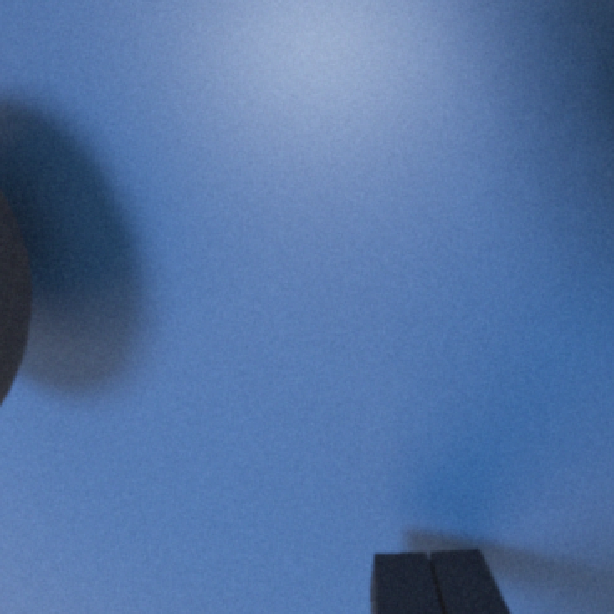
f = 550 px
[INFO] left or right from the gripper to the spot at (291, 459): Left.
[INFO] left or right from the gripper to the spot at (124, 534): Left.
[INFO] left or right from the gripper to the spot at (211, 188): Left.
